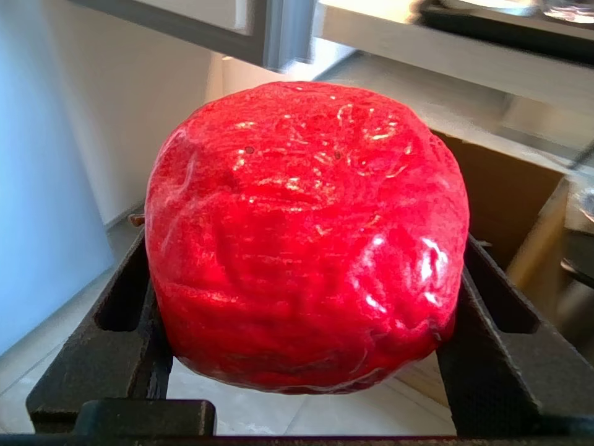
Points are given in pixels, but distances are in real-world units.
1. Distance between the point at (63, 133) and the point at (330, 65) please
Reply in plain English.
Measured in 3D, the distance from the point at (63, 133) to the point at (330, 65) is 171.5 cm.
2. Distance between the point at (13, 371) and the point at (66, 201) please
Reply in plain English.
Measured in 3D, the distance from the point at (13, 371) to the point at (66, 201) is 45.2 cm.
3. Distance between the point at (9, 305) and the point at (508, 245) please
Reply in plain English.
Measured in 3D, the distance from the point at (9, 305) to the point at (508, 245) is 135.7 cm.
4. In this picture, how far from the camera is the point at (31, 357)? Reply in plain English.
Seen from the camera, the point at (31, 357) lies at a depth of 97.9 cm.
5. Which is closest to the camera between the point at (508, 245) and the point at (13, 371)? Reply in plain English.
Looking at the point at (508, 245) and the point at (13, 371), what sits nearer the lens is the point at (13, 371).
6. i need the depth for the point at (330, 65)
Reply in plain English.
The camera's distance to the point at (330, 65) comes out to 226.3 cm.
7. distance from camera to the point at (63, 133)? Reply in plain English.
Judging by eye, the point at (63, 133) is 84.8 cm from the camera.
